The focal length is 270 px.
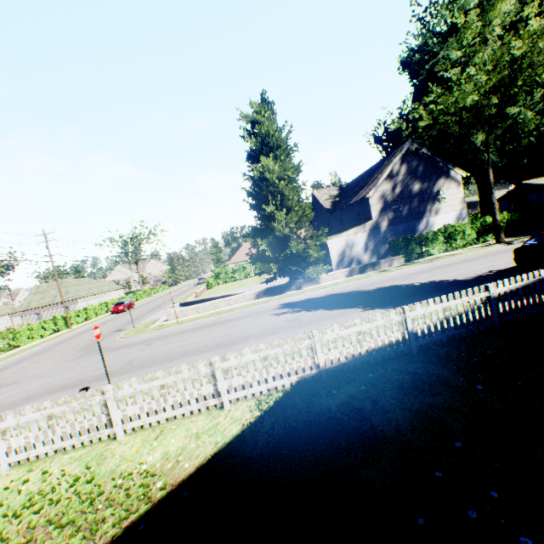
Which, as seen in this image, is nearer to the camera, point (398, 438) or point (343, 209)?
point (398, 438)

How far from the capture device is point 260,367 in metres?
6.73

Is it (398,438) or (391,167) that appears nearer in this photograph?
(398,438)

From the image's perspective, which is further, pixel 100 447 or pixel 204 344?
pixel 204 344

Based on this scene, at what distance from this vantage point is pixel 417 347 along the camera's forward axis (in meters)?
7.25

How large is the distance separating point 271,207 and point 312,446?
59.6 ft

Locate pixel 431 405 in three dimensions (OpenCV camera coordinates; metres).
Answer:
(2.98, 2.48, 5.08)

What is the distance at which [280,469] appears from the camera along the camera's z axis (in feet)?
14.3

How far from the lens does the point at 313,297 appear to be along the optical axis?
17984 millimetres

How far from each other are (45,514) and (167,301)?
3822 centimetres

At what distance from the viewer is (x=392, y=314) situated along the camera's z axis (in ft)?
23.4

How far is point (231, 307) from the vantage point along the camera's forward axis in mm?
21156

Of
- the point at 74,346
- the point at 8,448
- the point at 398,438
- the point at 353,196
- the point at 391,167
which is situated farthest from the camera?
the point at 353,196

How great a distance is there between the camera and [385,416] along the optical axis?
506 cm

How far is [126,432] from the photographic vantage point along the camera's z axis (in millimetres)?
6449

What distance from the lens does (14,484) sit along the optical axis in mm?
5547

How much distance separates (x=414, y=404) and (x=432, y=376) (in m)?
1.15

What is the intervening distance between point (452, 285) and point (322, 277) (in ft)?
34.5

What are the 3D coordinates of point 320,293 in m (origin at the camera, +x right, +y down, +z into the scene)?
(3.40, 1.51, 18.92)

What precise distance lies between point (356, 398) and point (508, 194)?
200 feet

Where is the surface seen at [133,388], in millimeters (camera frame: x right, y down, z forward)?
(-3231, 2698, 6324)

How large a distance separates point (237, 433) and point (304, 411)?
1.44 meters

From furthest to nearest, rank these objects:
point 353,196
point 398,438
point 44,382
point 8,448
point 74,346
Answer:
point 353,196 → point 74,346 → point 44,382 → point 8,448 → point 398,438
